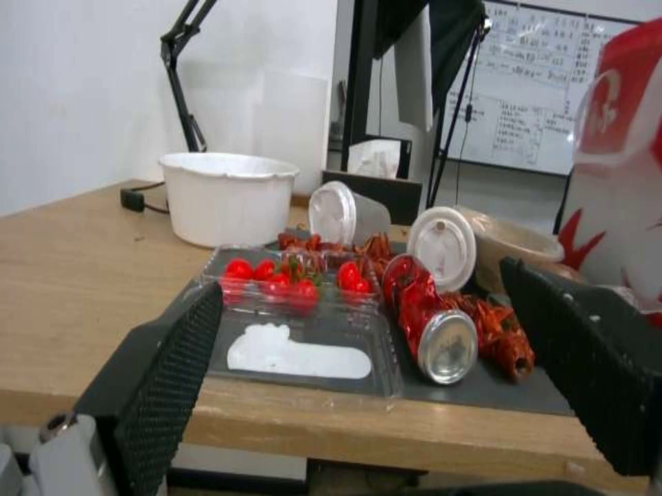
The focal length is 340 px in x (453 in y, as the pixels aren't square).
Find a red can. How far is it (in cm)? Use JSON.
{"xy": [432, 319], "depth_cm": 27.1}
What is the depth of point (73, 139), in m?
0.809
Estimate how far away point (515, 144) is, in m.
2.587
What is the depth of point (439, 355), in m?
0.272
